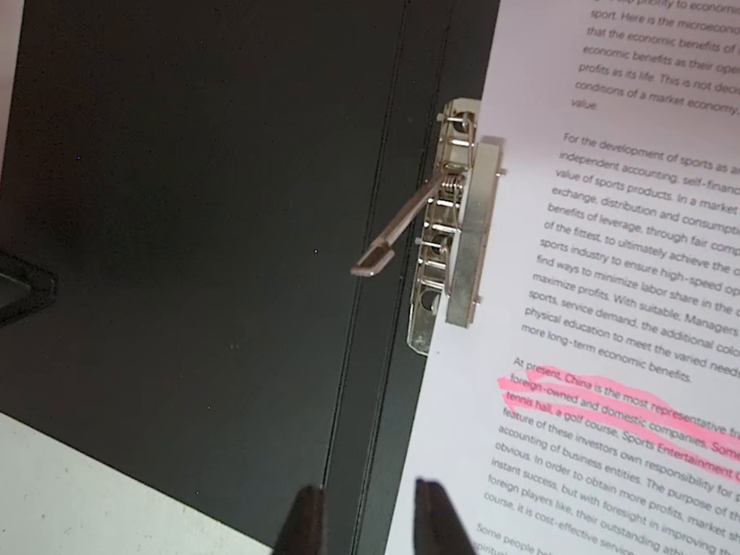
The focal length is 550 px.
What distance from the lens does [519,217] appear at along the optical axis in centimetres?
21.8

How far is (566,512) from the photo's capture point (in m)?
0.224

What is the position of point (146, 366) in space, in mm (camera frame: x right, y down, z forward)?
(-114, 40, 292)

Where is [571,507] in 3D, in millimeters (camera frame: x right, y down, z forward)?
(76, 80, 224)

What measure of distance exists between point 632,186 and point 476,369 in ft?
0.294

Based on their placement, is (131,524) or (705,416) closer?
(705,416)

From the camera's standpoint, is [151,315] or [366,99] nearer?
[366,99]

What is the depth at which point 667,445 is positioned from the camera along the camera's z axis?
20.9cm

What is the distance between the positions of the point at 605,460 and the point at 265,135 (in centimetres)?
18.9

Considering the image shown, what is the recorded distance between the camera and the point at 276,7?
246 millimetres

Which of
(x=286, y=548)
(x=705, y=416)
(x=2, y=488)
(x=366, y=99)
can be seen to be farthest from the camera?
(x=2, y=488)

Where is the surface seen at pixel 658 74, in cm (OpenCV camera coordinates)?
(10.5, -7.0, 19.4)

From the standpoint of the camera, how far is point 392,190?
0.771ft

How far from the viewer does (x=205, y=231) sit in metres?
0.271

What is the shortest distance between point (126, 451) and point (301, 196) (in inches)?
6.31

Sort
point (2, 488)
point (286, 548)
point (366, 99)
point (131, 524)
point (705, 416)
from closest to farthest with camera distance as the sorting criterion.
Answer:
point (286, 548)
point (705, 416)
point (366, 99)
point (131, 524)
point (2, 488)

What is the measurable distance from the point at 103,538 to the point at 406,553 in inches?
6.75

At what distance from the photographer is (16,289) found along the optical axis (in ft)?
0.901

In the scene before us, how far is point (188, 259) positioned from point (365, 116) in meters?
0.112

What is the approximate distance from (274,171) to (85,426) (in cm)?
17.2

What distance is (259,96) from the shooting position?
253 millimetres

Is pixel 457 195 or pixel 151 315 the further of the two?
pixel 151 315

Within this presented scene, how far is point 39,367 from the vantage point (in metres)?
0.320
